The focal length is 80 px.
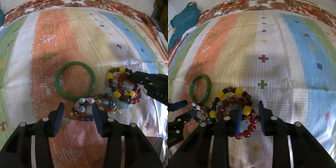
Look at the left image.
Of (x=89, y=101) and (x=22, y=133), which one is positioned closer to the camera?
(x=22, y=133)

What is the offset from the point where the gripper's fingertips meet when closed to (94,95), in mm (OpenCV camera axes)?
(28, -16, 14)

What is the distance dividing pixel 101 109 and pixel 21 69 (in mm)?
182

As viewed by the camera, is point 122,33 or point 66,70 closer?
point 66,70

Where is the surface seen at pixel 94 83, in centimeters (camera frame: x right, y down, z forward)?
(1.9, -0.1, 14.9)

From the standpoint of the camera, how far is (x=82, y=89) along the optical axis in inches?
5.64

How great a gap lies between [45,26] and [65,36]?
95 mm

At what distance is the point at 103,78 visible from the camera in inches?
6.14

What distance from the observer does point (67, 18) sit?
21.9 centimetres

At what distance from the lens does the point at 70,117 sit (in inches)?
4.84

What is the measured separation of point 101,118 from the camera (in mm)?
80

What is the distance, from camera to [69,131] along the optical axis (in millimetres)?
112

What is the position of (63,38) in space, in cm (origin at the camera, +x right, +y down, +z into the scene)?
(-5.1, -11.8, 17.7)

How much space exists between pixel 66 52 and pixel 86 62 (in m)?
0.052

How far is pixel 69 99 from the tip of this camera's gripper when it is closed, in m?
0.018

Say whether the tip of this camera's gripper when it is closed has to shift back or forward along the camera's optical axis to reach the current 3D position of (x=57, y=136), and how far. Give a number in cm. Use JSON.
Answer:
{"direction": "back", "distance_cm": 2.5}

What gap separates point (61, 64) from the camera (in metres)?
0.151

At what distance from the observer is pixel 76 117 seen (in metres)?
0.125

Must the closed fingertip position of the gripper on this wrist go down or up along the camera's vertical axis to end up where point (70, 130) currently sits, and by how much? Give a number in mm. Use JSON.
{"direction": "down", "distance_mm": 40}

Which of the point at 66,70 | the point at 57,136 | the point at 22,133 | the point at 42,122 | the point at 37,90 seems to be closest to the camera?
the point at 22,133

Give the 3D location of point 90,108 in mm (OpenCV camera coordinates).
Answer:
(12, 42, 133)

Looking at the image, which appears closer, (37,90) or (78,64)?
(37,90)

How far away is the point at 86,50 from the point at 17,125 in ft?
0.699

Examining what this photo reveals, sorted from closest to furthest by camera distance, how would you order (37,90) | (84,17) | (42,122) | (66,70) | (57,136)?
(42,122) < (57,136) < (37,90) < (66,70) < (84,17)

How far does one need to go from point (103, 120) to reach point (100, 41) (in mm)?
193

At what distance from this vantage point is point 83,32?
0.196 meters
